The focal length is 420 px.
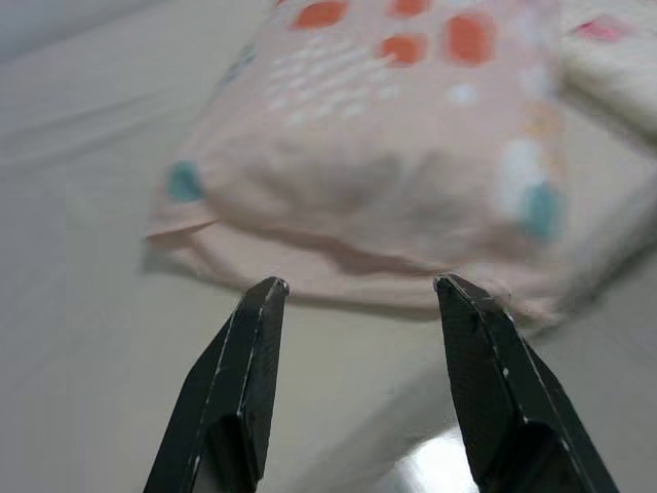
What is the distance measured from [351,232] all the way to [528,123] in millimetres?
184

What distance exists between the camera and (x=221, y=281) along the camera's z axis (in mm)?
449

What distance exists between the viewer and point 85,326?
0.448m

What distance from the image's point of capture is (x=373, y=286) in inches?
15.68

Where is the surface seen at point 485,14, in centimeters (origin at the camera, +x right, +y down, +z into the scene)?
(16.1, -23.9, 42.8)

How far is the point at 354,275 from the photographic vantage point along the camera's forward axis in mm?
405

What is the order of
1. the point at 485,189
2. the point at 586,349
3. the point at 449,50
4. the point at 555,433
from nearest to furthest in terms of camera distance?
the point at 555,433, the point at 485,189, the point at 449,50, the point at 586,349

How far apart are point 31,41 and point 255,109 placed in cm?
70.4

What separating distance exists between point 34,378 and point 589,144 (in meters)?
0.684

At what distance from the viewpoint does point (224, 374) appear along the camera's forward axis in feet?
0.240

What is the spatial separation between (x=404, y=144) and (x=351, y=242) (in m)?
0.101

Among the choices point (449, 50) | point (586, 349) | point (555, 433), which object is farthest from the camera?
point (586, 349)

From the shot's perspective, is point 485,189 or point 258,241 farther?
point 258,241

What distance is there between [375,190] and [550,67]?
0.242 metres

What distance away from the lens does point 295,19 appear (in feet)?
1.534

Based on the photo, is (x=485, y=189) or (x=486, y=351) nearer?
(x=486, y=351)

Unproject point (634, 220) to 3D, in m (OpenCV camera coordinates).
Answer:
(0.360, -0.032, 0.488)

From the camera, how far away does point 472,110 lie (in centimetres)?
36.6

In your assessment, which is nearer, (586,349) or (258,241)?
(258,241)

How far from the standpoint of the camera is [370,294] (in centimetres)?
39.8

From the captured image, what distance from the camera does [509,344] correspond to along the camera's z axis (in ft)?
0.255

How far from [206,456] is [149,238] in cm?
39.8

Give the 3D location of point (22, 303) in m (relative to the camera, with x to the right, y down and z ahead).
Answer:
(-0.346, 0.064, 0.472)
